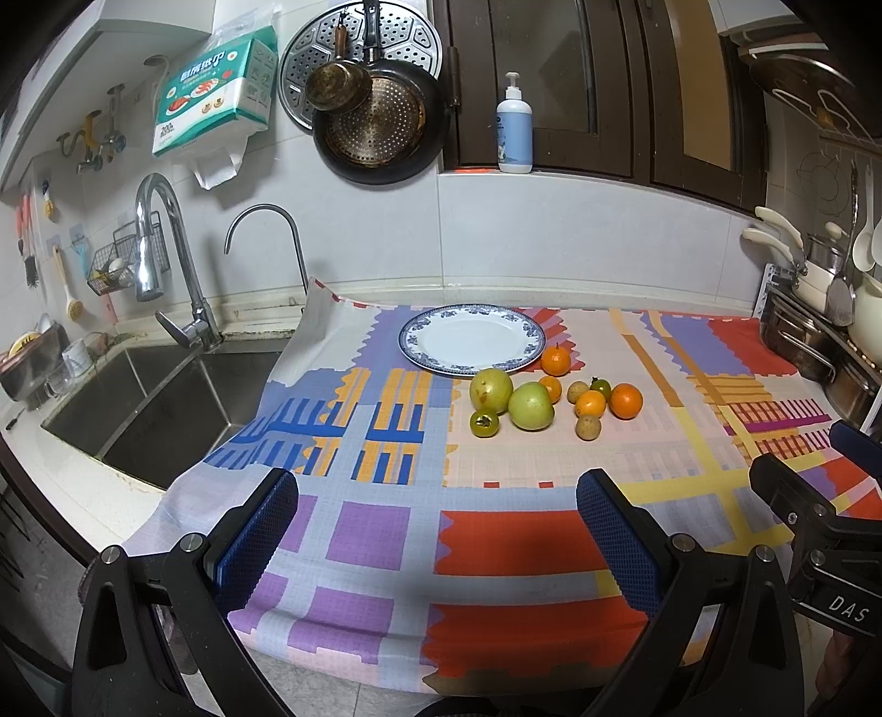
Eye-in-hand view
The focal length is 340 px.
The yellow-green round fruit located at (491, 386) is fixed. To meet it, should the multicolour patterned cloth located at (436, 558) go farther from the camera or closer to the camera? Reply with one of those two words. Farther
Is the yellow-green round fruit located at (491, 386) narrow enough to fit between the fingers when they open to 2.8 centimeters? No
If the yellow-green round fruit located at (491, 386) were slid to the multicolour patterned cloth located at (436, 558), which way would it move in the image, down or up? Down
